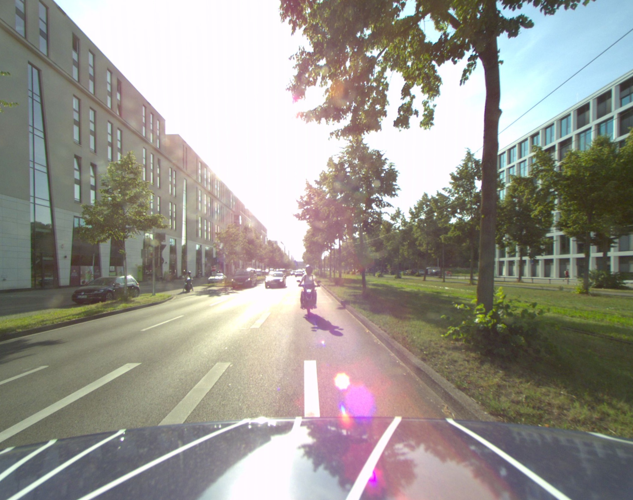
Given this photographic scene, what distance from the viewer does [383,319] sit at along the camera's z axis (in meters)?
8.65

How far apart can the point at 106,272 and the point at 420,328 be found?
114 feet

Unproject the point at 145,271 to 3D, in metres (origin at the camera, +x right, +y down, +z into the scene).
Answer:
(-23.67, 2.98, 39.02)

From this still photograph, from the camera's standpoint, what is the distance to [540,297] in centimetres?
1589

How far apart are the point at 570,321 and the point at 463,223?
730 inches

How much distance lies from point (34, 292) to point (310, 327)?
25.7 metres

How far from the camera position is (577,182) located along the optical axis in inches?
628

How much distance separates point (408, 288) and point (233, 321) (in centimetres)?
1648

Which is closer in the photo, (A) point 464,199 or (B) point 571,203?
(B) point 571,203

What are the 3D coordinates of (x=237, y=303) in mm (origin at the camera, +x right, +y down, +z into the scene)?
(-4191, 2818, 14986)

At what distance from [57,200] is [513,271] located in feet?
218

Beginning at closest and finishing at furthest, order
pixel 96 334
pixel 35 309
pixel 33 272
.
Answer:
1. pixel 96 334
2. pixel 35 309
3. pixel 33 272

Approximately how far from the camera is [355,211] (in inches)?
526

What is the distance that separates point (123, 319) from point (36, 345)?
350 centimetres

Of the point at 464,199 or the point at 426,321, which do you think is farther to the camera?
the point at 464,199

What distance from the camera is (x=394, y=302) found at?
13169 millimetres

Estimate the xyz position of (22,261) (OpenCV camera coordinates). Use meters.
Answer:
(-22.86, 0.91, 21.45)

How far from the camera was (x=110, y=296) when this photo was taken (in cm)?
1532

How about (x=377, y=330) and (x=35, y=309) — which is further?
(x=35, y=309)

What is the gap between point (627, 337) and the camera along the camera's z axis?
271 inches

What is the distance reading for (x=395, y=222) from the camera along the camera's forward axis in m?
45.3

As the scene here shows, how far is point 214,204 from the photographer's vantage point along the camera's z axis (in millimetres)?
70854

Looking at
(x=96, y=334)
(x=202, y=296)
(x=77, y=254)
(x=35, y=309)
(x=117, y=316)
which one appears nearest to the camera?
(x=96, y=334)
